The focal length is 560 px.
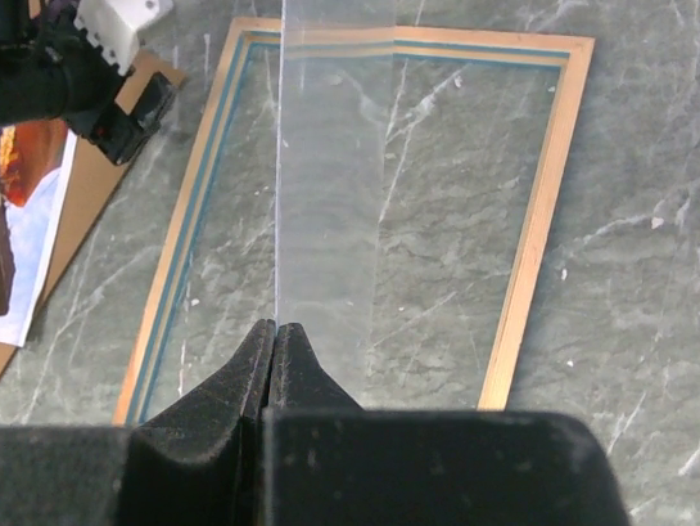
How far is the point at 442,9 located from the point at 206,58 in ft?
0.810

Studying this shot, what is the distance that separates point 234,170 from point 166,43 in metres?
0.183

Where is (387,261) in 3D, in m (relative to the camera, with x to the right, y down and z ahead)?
(0.031, -0.001, 0.488)

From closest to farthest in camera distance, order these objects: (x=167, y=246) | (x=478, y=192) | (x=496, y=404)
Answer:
(x=496, y=404) → (x=478, y=192) → (x=167, y=246)

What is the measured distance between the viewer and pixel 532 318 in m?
0.448

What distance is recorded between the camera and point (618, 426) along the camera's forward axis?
0.419 metres

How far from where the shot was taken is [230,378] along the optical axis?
97mm

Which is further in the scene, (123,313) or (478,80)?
(123,313)

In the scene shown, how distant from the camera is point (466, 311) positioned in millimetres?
463

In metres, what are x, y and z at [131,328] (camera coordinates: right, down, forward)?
(-0.224, 0.067, 0.551)

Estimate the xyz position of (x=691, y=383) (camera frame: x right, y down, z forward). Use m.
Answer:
(0.239, 0.085, 0.411)

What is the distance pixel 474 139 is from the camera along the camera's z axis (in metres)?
0.485

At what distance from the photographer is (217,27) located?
58.4 cm

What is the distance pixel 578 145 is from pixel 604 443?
0.227 metres

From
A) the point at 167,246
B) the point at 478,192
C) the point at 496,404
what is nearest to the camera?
the point at 496,404

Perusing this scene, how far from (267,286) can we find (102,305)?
0.630 ft

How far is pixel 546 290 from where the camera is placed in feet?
1.473

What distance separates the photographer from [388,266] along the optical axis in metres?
0.486

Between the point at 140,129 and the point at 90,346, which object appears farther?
the point at 90,346

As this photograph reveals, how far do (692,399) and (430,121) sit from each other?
291 mm

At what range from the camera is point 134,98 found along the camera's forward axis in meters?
0.554

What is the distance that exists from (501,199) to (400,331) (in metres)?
0.137

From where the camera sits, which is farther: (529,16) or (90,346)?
(90,346)
